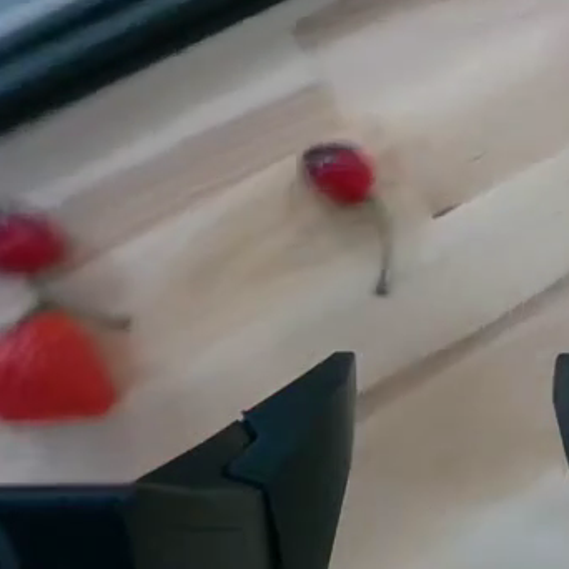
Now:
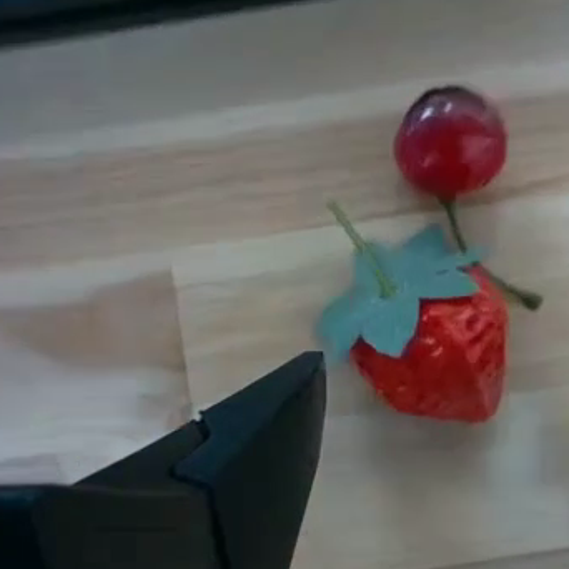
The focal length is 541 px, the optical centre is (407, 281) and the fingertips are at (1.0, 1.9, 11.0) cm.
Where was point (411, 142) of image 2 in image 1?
out of view
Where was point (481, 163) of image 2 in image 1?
[26, 248]
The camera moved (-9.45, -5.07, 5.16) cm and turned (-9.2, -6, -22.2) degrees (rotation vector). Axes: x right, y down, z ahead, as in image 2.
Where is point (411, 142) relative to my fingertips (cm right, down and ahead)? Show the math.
Match in image 1: out of view, so can't triangulate
Estimated depth ≈ 11.0 cm
Right of the camera = (x - centre x) * depth / focal length = (411 - 407) * 11.0 / 541 = 0.1 cm
Down from the camera = (y - centre y) * depth / focal length = (142 - 281) * 11.0 / 541 = -2.8 cm
Offset = (right, down, depth) - fingertips = (0.1, -2.8, 11.0) - (1.0, 1.9, 11.0) = (-0.9, -4.7, 0.0) cm
If I closed now, would that point be between the fingertips? no
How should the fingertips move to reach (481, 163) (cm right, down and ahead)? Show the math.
Match in image 1: (26, 248)
Lens distortion: small
Corrected for the turn = (26, 248) rotated by (9.2, 6, 22.2) degrees = (145, 36)
Disparity in x = 145 - 481 = -336 px
Pixels from centre = 145 - 407 = -262 px
Depth = (focal length * move right - pixels from centre * move ahead) / disparity = (541 * (-9.45) - (-262) * 5.16) / (-336) = (-5112.45 - (-1351.92)) / (-336) = -3760.53 / (-336) = 11.2 cm
Right of the camera = (x - centre x) * depth / focal length = (481 - 407) * 11.2 / 541 = 1.5 cm
Down from the camera = (y - centre y) * depth / focal length = (163 - 281) * 11.2 / 541 = -2.4 cm
Offset = (right, down, depth) - fingertips = (1.5, -2.4, 11.2) - (1.0, 1.9, 11.0) = (0.5, -4.3, 0.2) cm
If I closed now, would that point be between the fingertips? no
